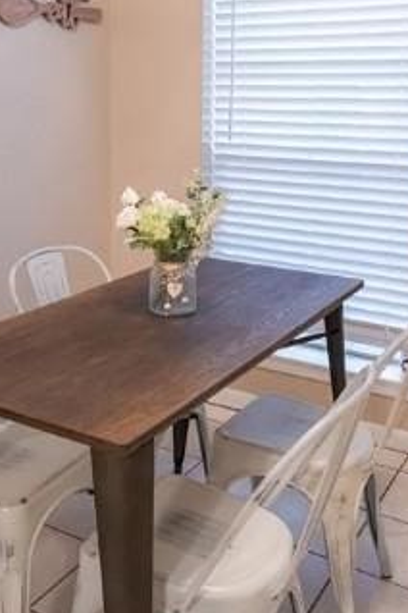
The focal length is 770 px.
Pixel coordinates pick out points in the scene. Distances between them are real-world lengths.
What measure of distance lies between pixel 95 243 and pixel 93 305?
133cm

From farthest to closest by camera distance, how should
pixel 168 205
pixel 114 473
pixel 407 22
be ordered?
pixel 407 22, pixel 168 205, pixel 114 473

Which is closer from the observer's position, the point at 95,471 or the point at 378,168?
the point at 95,471

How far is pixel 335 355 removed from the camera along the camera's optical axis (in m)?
2.29

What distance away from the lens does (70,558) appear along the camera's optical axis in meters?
2.27

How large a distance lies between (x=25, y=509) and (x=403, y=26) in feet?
6.73

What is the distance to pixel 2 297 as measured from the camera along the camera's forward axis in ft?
9.22

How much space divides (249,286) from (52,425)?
100 centimetres

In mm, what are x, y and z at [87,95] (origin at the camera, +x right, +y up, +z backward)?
(-485, 872, -3119)

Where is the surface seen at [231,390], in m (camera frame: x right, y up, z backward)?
(0.11, -0.36, -3.33)

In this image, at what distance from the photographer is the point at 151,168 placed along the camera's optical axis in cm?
327

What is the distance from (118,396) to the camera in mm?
1431

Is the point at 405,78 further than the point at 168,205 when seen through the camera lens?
Yes

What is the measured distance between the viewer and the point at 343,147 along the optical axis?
2895mm

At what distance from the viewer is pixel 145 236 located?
72.1 inches

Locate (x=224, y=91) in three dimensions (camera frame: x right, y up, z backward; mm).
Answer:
(74, 860, -3077)

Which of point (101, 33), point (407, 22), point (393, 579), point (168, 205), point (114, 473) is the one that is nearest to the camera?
point (114, 473)

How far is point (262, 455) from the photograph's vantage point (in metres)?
1.86

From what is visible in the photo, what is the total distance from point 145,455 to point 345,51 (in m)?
2.00

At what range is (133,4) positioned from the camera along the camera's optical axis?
10.3 feet

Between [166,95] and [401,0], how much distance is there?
969 mm

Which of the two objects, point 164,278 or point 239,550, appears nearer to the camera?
point 239,550

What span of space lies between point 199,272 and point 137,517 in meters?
1.17
